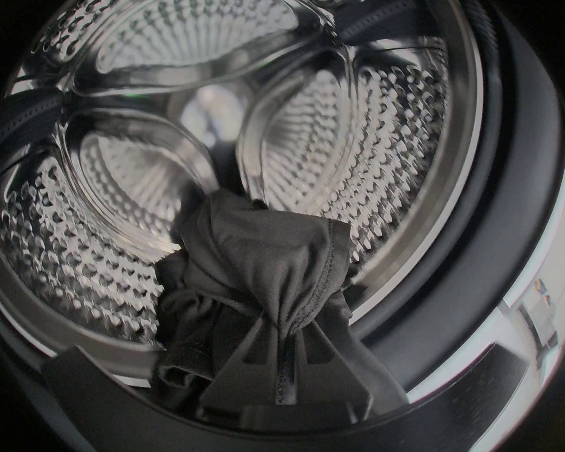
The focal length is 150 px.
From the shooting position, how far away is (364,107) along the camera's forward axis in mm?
198

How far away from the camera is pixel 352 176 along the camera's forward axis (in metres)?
0.260

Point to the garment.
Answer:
[265, 253]

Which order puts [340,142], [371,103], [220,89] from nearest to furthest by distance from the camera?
[220,89] < [371,103] < [340,142]

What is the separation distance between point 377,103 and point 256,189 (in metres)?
0.240

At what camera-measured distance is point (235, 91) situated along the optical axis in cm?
14.0

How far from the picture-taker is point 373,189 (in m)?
0.221

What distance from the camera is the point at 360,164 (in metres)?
0.241

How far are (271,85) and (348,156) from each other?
0.185 meters

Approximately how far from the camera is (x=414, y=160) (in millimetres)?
157

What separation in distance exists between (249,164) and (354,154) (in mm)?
190

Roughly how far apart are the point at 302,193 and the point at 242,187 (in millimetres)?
139

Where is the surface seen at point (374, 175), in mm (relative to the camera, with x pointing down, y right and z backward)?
(-81, 150, -220)

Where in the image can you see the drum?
(117, 247)

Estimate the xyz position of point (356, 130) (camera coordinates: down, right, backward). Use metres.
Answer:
(-0.172, 0.134, -0.232)

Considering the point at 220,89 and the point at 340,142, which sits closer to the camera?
the point at 220,89

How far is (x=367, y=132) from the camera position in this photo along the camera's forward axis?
0.214 metres

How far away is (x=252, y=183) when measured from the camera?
0.221 m

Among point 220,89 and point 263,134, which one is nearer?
point 220,89
